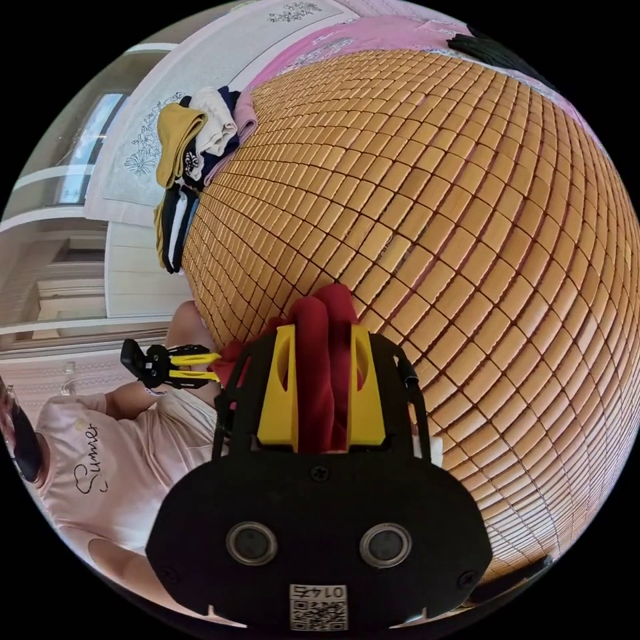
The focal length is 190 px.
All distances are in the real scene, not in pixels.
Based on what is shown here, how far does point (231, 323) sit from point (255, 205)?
0.804ft

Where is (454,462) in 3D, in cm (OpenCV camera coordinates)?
(15.3, 15.5, 14.6)

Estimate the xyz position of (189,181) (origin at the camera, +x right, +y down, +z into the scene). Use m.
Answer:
(-0.445, -0.490, 0.423)

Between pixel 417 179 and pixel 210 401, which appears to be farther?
pixel 210 401

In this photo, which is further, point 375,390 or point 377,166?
point 377,166

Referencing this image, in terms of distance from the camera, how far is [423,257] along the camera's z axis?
0.166m

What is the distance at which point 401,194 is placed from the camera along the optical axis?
6.72 inches

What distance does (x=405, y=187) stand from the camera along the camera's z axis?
0.166 metres

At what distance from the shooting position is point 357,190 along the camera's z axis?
0.196 m

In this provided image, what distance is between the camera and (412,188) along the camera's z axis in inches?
6.38

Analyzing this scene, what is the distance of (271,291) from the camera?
285 millimetres

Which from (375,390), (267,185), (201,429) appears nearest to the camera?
(375,390)

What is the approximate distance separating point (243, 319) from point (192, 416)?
355mm

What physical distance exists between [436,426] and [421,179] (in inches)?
10.79

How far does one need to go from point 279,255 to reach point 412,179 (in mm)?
211

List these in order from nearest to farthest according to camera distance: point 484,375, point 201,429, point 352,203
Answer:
1. point 484,375
2. point 352,203
3. point 201,429

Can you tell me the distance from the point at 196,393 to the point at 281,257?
1.502 ft

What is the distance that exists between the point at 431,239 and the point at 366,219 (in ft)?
0.258

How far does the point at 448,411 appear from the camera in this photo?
0.157 meters

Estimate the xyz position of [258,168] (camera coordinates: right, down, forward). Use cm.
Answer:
(-13.7, -34.4, 30.8)

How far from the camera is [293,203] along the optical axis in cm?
25.5

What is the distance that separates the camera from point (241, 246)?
13.11 inches

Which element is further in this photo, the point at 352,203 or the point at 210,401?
the point at 210,401
